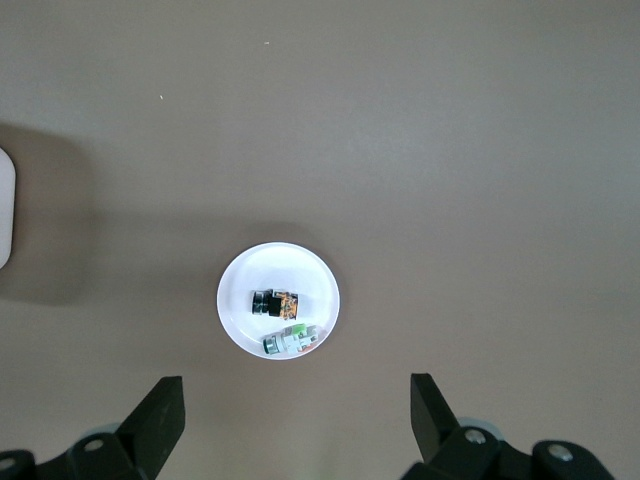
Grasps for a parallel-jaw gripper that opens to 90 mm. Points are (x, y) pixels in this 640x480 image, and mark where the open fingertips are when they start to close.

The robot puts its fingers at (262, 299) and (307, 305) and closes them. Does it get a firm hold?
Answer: No

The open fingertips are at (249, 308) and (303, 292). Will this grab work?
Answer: Yes

